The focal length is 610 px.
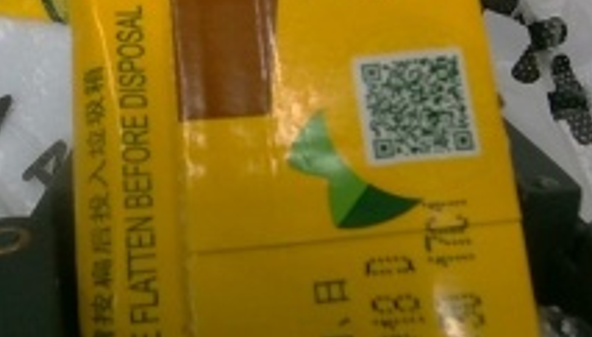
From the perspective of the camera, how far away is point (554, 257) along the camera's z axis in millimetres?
80

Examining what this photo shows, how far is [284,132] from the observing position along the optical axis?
0.046 m

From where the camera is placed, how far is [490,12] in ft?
0.436

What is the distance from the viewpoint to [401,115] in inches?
1.82

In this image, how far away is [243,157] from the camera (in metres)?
0.046

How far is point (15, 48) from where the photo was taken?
16.4 cm

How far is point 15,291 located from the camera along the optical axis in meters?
0.064

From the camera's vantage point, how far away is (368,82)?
47mm

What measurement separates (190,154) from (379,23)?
18 mm

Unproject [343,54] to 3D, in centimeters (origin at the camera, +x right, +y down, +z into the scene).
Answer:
(0.4, -0.9, 4.7)

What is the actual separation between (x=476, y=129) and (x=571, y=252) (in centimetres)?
4.0

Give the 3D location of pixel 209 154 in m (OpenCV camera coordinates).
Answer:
(-0.007, -0.001, 0.046)

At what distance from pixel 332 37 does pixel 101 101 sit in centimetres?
1.9

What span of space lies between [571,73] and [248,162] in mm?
105
